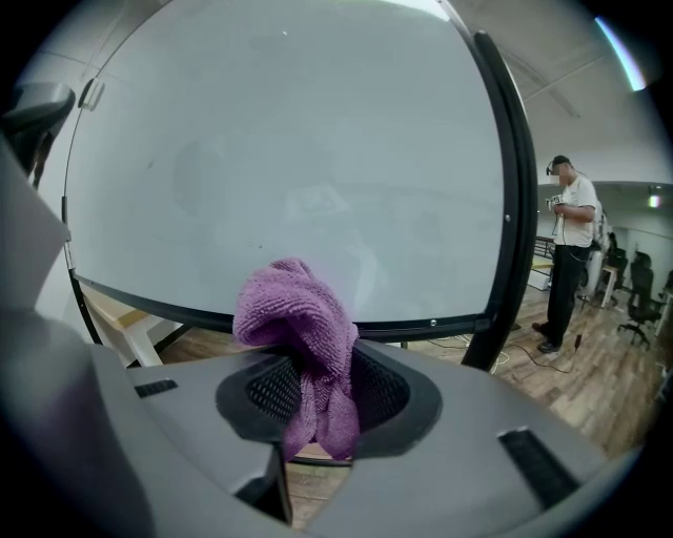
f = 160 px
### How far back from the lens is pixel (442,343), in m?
1.031

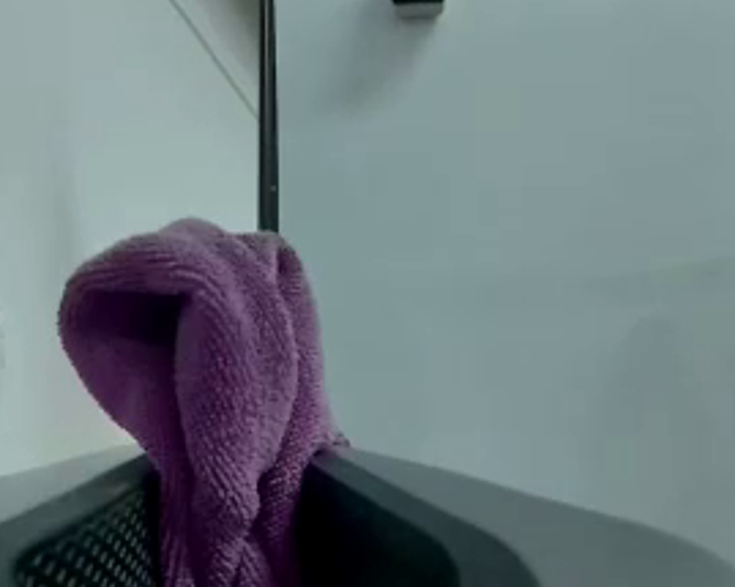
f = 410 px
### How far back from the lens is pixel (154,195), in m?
0.855

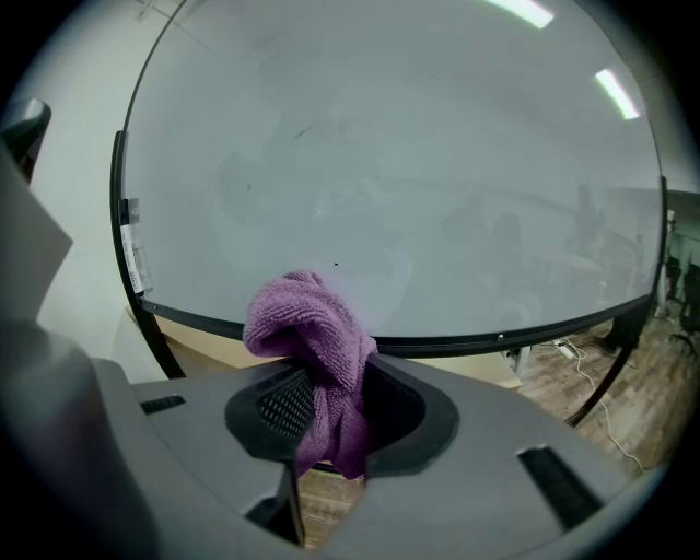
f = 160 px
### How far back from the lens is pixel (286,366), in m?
0.085

